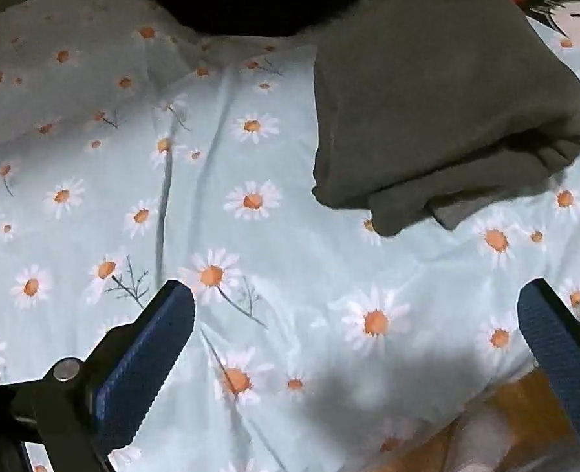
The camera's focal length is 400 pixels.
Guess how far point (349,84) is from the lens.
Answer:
Roughly 40.5 cm
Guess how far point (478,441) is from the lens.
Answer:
Roughly 58.7 cm
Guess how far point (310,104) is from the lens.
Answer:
Roughly 52.1 cm
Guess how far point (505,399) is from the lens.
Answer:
Roughly 68.6 cm
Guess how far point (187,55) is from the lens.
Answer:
Roughly 61.6 cm
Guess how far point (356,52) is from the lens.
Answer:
Roughly 41.9 cm
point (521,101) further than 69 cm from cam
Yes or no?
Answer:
No
